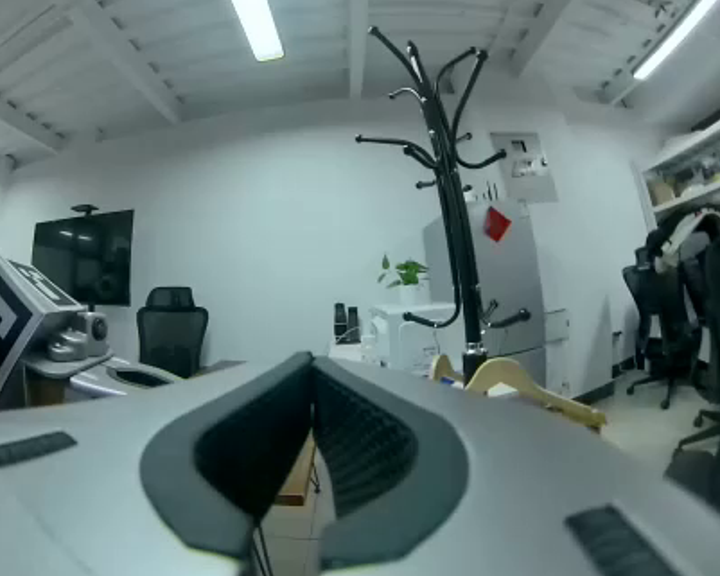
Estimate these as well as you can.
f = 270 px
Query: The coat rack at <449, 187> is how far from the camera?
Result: 0.540m.
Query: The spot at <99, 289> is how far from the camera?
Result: 1.503m.
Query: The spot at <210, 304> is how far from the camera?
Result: 1.831m.
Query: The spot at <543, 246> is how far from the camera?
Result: 1.804m.
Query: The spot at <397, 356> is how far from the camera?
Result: 0.979m.
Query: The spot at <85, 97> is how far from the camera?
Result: 1.276m.
